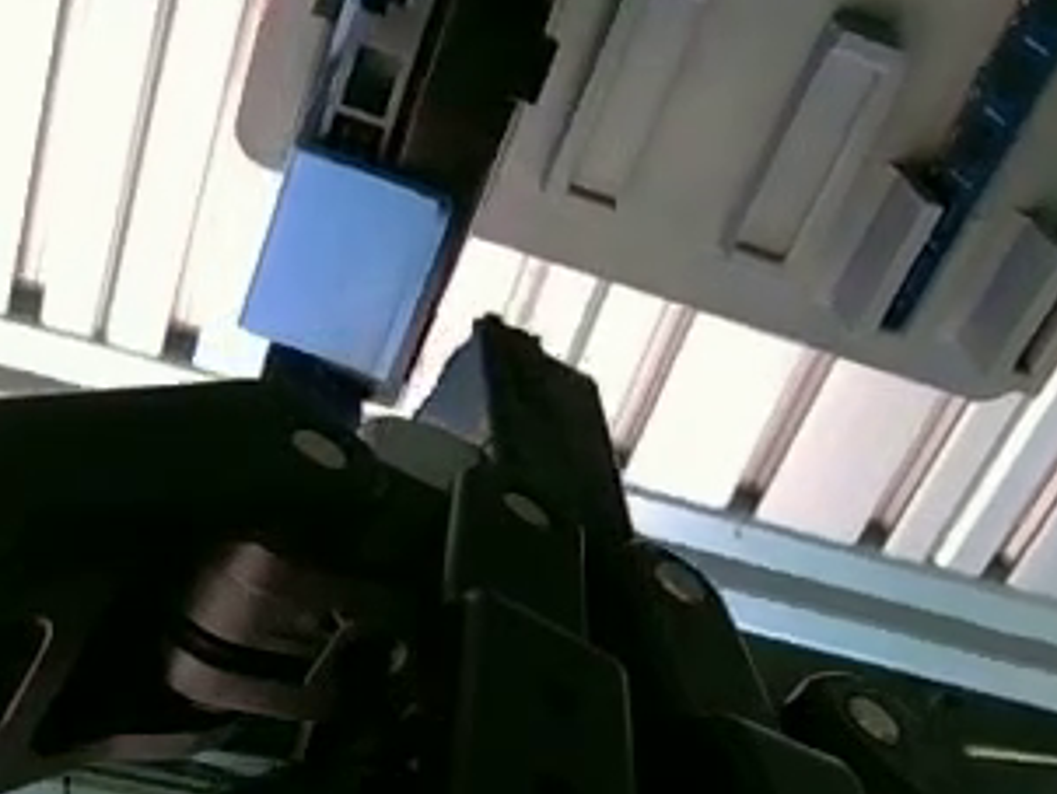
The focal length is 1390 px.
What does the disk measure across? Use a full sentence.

The span of the disk from edge to edge is 0.021 m.

